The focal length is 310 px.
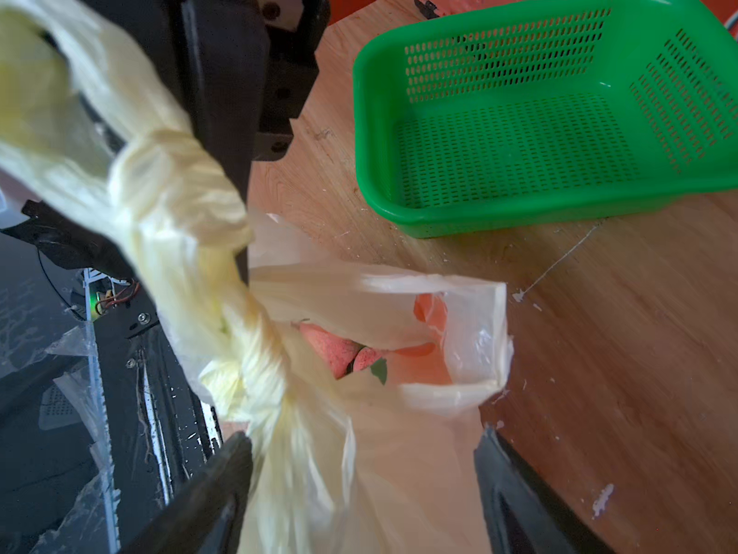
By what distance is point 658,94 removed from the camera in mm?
362

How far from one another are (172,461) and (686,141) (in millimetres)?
634

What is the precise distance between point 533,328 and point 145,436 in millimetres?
434

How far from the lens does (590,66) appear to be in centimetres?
41.1

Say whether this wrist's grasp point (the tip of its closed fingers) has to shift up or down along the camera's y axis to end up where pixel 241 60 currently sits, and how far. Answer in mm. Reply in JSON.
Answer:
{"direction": "up", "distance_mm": 98}

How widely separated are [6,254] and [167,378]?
1.210 feet

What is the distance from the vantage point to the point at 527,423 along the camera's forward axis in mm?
296

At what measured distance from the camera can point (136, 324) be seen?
1.277 ft

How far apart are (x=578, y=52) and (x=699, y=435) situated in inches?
16.59

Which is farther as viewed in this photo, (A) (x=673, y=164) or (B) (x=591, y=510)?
(A) (x=673, y=164)

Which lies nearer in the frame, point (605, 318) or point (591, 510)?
point (591, 510)

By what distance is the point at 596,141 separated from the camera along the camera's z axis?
0.390 m

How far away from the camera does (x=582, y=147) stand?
1.277 ft

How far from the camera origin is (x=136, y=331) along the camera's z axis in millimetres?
387

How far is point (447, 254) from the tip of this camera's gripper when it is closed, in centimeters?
29.9

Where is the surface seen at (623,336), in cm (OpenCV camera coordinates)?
(25.3, 5.4, 31.1)

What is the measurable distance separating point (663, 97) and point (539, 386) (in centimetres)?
34.3

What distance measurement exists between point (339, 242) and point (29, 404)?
420mm

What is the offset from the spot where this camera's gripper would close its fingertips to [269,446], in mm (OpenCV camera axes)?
(-31, 0, 1)

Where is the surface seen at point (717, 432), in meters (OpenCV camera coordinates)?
(0.301, 0.125, 0.274)

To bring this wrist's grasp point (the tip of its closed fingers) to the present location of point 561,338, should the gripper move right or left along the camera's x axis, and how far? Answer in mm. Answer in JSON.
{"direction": "right", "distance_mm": 196}

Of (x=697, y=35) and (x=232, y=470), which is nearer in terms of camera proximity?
(x=232, y=470)

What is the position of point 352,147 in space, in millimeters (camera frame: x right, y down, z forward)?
(-25, -177, 451)

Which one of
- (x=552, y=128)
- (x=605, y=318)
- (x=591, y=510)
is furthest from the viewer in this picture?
(x=552, y=128)

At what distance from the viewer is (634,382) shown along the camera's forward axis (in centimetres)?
29.6

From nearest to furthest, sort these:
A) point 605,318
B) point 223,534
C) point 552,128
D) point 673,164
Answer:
point 223,534
point 605,318
point 673,164
point 552,128

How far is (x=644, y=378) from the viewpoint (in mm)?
296
